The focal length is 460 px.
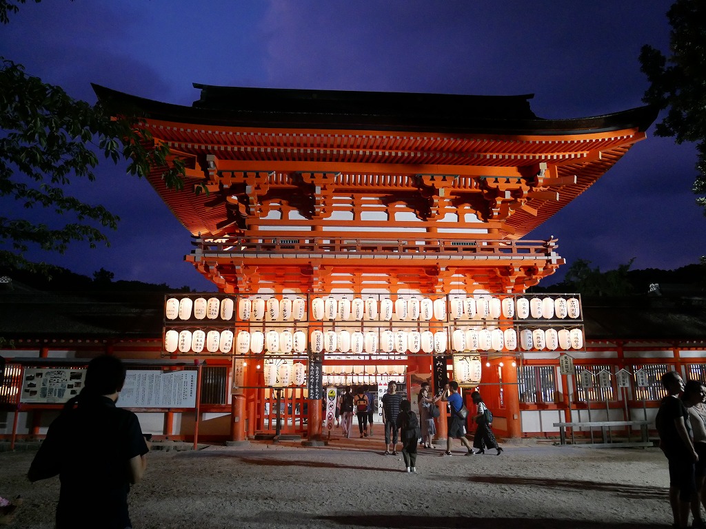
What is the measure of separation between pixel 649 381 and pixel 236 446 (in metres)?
13.9

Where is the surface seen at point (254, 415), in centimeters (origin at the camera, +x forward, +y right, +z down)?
(1470, -314, 477)

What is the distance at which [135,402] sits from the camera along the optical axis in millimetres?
12359

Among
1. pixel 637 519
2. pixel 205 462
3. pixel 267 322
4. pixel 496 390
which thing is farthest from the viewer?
pixel 496 390

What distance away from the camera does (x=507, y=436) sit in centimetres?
1417

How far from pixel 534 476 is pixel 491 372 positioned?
634cm

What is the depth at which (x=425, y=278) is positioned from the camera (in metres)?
14.4

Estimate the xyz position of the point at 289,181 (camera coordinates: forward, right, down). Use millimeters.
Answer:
(13844, -1903, -2479)

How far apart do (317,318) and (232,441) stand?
4227 mm

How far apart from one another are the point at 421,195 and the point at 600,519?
392 inches

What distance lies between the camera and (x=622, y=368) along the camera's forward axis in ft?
52.3

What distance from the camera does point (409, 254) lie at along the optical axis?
43.6 ft

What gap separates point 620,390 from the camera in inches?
618

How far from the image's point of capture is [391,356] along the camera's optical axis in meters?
14.1

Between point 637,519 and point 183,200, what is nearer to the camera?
point 637,519

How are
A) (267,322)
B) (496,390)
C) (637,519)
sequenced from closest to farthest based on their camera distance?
(637,519) < (267,322) < (496,390)

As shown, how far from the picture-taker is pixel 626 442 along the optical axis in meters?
14.0

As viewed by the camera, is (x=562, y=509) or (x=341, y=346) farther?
(x=341, y=346)

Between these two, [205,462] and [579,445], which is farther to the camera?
[579,445]

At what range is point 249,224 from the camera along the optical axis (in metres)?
14.2

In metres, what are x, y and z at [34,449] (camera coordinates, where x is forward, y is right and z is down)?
(12.77, -8.75, 5.09)

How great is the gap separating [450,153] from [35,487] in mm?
12220

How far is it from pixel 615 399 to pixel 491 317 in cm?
599
